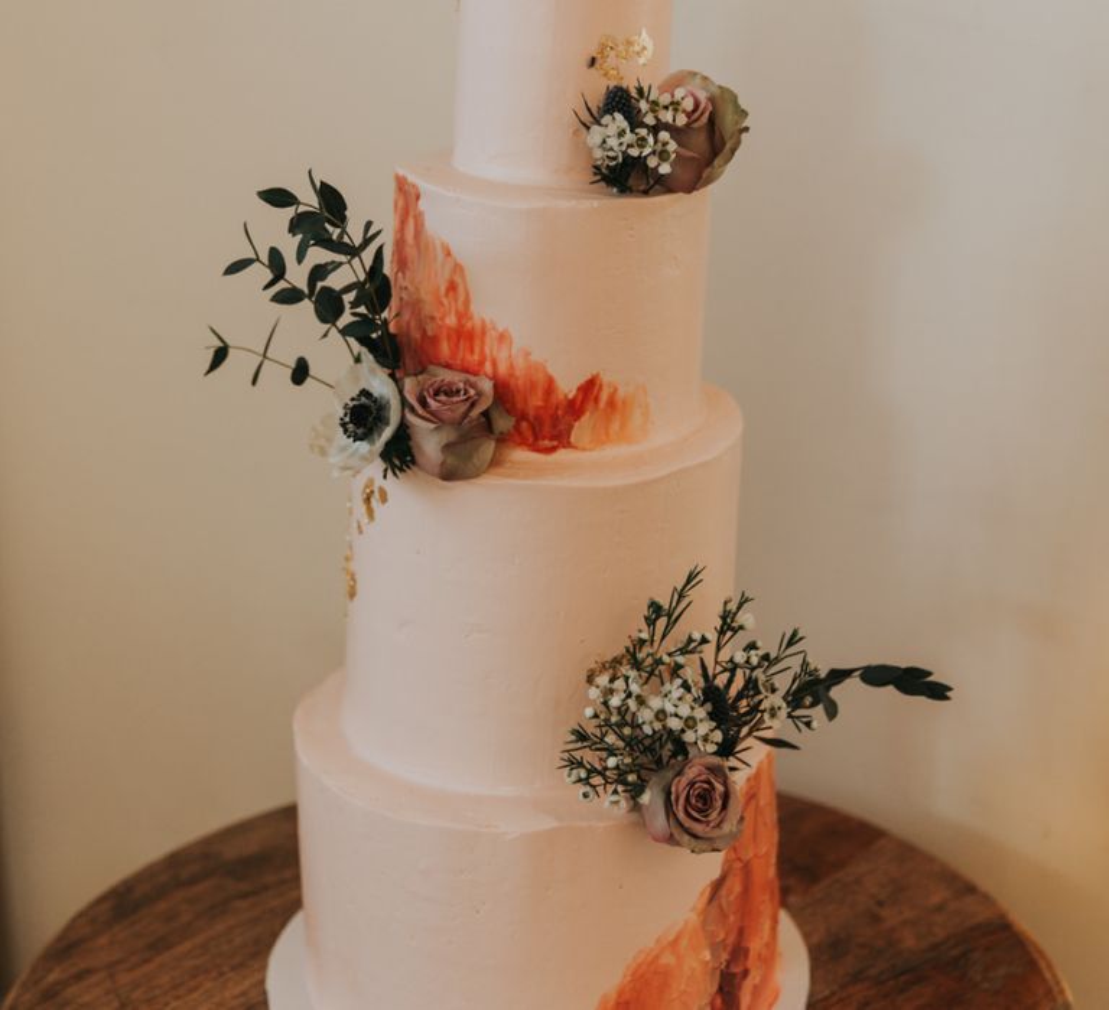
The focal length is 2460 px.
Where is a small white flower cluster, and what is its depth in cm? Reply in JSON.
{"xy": [654, 709], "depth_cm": 122.2}
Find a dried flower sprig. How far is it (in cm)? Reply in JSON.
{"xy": [705, 697], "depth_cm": 125.4}
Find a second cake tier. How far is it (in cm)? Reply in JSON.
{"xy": [522, 596], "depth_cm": 124.0}
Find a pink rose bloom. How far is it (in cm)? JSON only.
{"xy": [703, 132], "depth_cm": 122.3}
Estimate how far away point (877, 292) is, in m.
1.553
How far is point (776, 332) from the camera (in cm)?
159.5
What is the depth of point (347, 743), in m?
1.327
